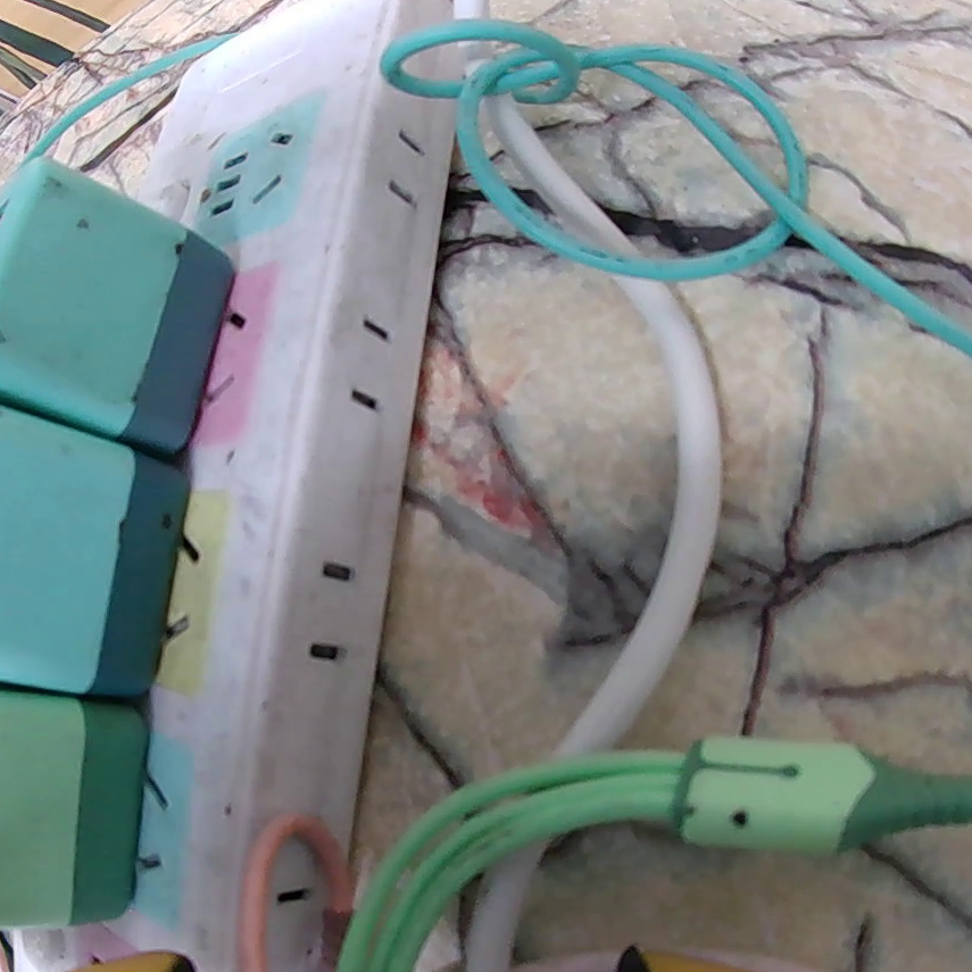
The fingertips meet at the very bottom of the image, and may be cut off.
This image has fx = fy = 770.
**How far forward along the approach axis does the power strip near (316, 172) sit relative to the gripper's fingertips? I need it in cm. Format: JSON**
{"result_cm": 8.6}

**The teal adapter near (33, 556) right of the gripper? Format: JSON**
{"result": false}

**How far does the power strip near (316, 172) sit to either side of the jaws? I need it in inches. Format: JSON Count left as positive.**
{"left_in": 0.8}

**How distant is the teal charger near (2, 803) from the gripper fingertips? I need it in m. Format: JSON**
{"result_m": 0.066}

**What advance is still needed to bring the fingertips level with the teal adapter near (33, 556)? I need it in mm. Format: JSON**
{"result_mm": 34}

